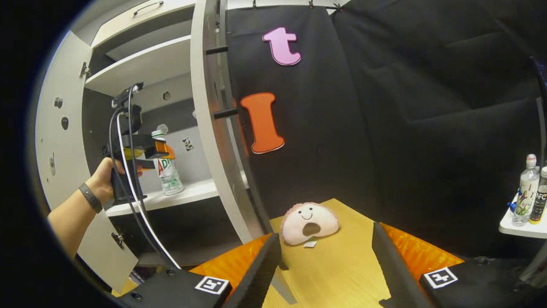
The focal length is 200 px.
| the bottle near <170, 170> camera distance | 21.3 inches |
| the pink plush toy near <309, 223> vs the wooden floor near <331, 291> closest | the wooden floor |
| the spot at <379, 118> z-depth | 34.3 inches |
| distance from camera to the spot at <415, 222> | 30.3 inches |
